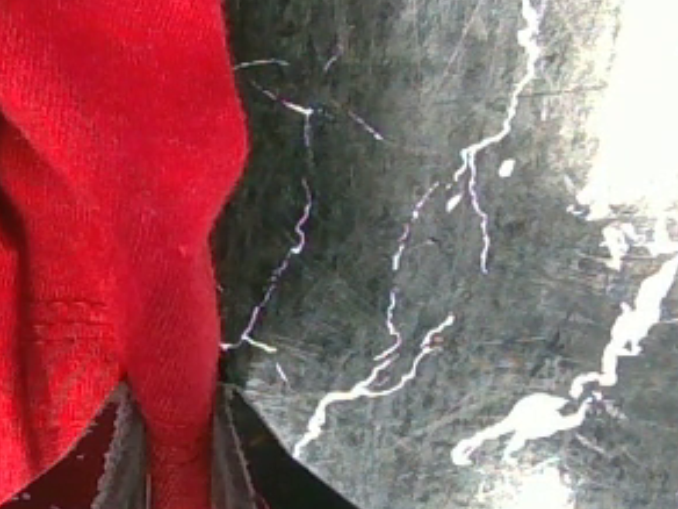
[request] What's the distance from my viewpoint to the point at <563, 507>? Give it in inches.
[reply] 6.7 in
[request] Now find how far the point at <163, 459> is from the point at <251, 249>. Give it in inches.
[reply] 1.4 in
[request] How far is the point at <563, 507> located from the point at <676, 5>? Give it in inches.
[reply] 3.4 in
